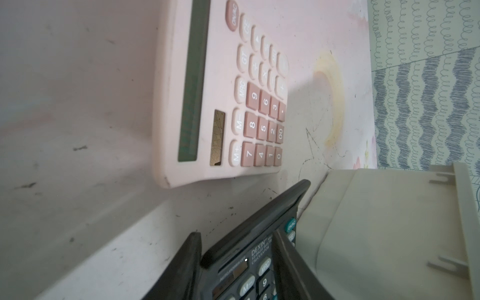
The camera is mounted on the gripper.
<question>pointing line of jaws within 2 in of the beige-pink calculator @ (220, 92)
Reply YES or NO.</question>
<answer>NO.</answer>
<question>Along the gripper's pointing direction, would the beige-pink calculator @ (220, 92) lie beyond a 1 in advance? Reply YES or NO.</question>
<answer>YES.</answer>
